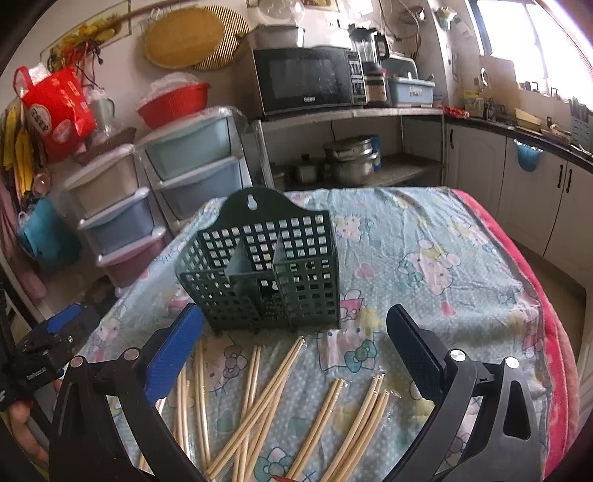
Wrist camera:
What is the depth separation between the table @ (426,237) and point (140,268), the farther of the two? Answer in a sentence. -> Depth-wise, point (140,268) exceeds the table @ (426,237) by 355 mm.
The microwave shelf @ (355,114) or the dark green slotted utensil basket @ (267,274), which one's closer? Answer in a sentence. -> Comparing how far the dark green slotted utensil basket @ (267,274) and the microwave shelf @ (355,114) are from the camera, the nearer is the dark green slotted utensil basket.
